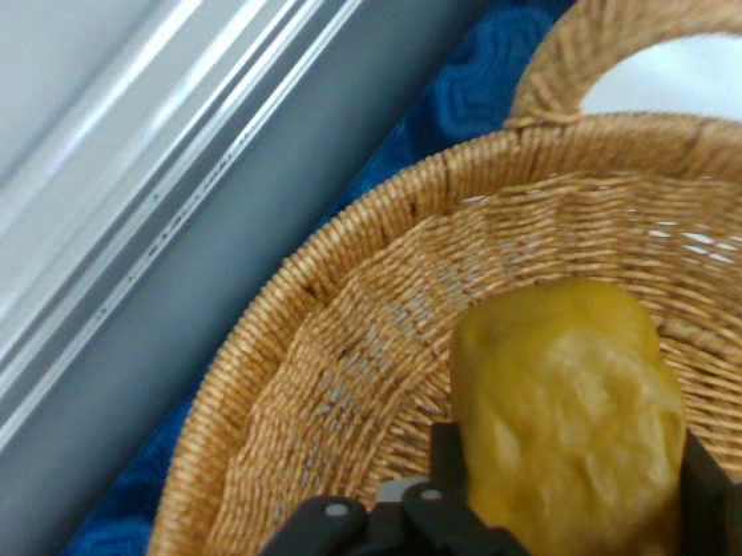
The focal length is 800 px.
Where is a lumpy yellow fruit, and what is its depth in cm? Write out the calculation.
Location: (572, 413)
Edges: (462, 436), (685, 432)
Apparent size = sqrt((685 - 462)^2 + (436 - 432)^2) = 223 px
Physical size ≈ 4.3 cm
Depth = focal length * physical size / apparent size = 800 * 4.3 / 223 = 15.4 cm
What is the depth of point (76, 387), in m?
0.48
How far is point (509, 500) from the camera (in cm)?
15.2
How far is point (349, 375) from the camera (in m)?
0.28
